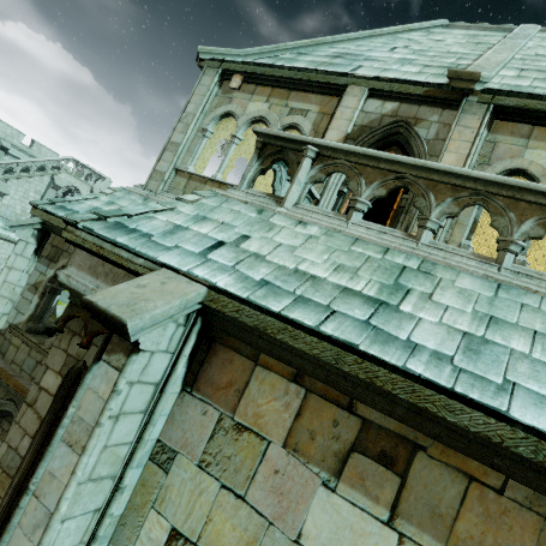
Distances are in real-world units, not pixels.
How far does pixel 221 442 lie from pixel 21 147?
37.0 m

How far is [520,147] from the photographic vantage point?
6.69 m

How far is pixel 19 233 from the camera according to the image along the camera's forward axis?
32.4 feet

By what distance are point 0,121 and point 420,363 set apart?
42094mm

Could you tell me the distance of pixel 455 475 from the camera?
121 inches

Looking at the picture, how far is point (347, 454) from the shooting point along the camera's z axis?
11.6 ft

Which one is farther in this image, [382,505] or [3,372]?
[3,372]

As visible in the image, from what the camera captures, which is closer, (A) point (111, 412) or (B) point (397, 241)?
(A) point (111, 412)

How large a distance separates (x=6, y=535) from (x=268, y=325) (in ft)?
10.7

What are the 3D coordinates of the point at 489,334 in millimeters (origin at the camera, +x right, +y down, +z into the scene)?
(2078, 587, 3450)

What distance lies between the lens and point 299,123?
910cm

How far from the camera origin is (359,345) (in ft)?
11.2

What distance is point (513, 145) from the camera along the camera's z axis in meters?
6.75

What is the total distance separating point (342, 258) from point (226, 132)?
8.35 metres

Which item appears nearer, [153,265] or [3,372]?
[153,265]

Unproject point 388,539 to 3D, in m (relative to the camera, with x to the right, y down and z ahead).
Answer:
(1.01, 2.31, 3.18)

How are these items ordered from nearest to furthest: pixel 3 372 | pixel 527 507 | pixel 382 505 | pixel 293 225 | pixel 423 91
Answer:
pixel 527 507, pixel 382 505, pixel 293 225, pixel 423 91, pixel 3 372

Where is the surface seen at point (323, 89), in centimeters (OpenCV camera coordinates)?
(123, -430, 904)

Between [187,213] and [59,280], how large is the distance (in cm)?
196

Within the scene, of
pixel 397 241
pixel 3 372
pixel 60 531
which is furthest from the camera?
pixel 3 372

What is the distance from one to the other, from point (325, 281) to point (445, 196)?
78.8 inches

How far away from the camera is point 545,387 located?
9.56 ft

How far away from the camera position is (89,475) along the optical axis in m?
3.98
